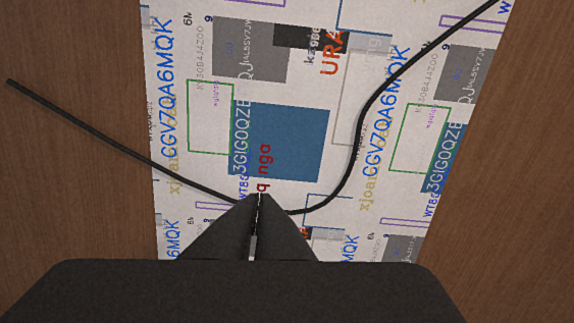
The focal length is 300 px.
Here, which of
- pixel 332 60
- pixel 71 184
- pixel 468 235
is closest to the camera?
pixel 332 60

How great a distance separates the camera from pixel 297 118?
21.8cm

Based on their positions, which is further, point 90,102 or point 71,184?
point 71,184

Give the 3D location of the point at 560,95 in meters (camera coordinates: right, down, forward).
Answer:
(0.196, -0.048, 0.218)

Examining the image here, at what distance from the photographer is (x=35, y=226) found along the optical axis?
0.251m

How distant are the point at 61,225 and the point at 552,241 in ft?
1.425

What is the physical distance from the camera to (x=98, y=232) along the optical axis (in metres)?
0.256

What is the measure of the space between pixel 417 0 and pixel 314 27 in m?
0.066

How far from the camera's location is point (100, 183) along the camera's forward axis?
9.29 inches

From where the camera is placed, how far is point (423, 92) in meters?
0.212

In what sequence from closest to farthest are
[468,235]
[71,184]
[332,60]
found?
[332,60] → [71,184] → [468,235]

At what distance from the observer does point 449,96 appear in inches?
8.44

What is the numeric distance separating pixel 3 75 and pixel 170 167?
127 millimetres

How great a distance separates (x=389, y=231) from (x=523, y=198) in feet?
0.369

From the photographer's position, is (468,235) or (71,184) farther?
(468,235)

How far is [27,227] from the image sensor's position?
0.825 feet

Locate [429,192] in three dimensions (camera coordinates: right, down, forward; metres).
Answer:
(0.117, 0.025, 0.248)

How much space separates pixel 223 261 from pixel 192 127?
154 mm

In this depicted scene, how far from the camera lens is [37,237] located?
0.256 meters

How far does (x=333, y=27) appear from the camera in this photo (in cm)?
19.2

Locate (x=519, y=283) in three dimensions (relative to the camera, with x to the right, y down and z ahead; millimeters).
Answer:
(225, 118, 296)

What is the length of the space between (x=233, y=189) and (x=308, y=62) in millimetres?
114
